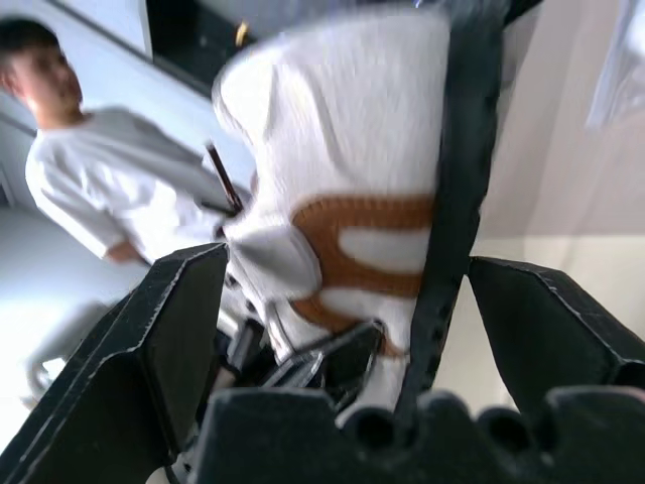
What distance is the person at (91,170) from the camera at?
95.8 cm.

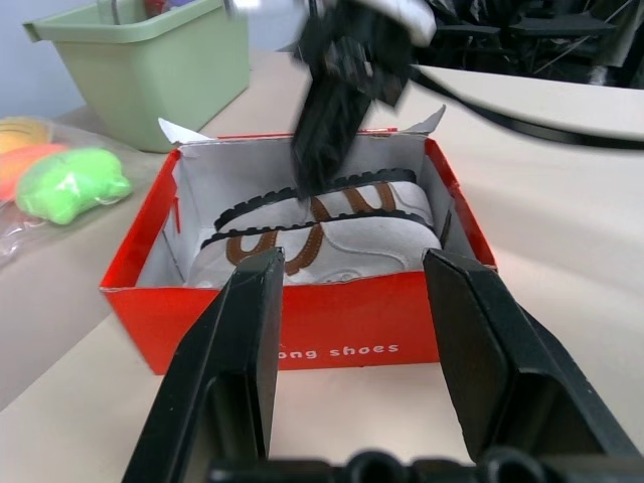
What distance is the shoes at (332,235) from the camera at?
21.5 cm.

